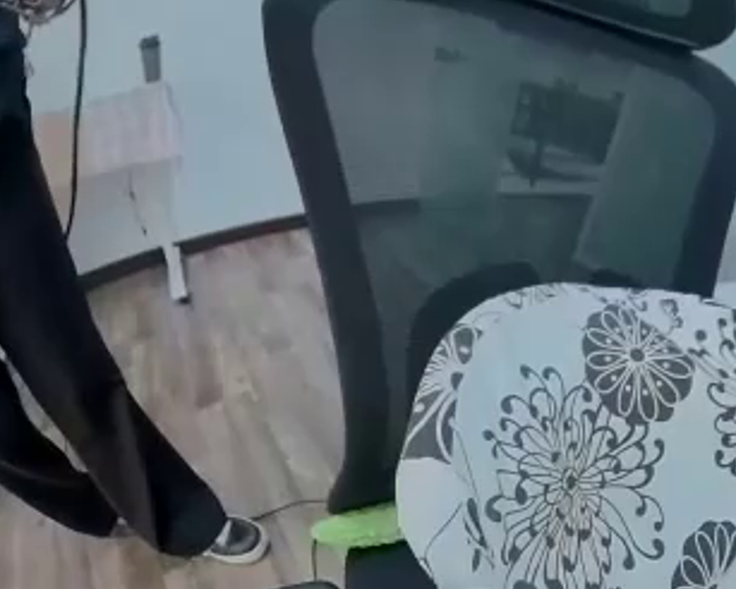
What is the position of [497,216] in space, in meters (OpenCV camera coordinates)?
(0.107, -0.071, 0.310)

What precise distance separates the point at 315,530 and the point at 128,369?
1.330m

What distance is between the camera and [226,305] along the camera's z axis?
1.659 meters

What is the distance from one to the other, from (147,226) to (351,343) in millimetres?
1966

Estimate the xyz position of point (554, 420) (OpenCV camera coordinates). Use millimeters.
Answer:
(79, 51, 134)

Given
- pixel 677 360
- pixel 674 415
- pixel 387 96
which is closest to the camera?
pixel 674 415

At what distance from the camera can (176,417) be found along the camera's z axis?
1.108 meters

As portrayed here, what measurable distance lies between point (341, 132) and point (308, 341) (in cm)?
116.7

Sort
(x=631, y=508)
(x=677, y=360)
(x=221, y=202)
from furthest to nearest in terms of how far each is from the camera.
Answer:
1. (x=221, y=202)
2. (x=677, y=360)
3. (x=631, y=508)

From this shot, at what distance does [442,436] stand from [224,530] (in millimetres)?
836

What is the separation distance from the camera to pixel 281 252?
2063 mm

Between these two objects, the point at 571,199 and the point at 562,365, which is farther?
the point at 571,199

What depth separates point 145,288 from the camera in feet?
6.133

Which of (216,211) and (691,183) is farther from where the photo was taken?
(216,211)

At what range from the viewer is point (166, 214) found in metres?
1.895

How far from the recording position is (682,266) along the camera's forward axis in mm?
325

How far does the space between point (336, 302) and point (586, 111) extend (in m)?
0.285

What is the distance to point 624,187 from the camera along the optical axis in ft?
1.031

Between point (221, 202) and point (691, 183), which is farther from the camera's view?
point (221, 202)

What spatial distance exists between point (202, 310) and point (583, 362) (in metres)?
1.708

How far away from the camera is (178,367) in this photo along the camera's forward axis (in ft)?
4.341

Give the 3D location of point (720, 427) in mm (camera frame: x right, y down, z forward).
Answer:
(191, 59, 131)

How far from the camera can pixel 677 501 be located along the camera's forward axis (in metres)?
0.109
